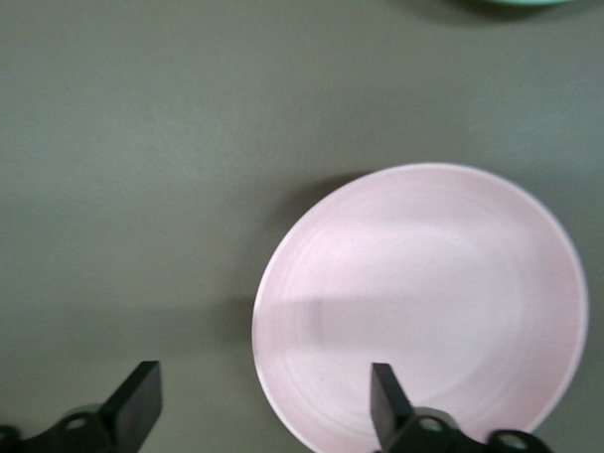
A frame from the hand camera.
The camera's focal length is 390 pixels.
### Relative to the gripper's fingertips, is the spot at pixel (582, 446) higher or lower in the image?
The spot at pixel (582, 446) is lower in the image.

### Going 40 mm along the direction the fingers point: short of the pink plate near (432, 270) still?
Yep.

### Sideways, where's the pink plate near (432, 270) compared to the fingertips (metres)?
Maybe 0.103 m right.

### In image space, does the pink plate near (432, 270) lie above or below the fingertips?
In the camera image, the pink plate near (432, 270) is above the fingertips.

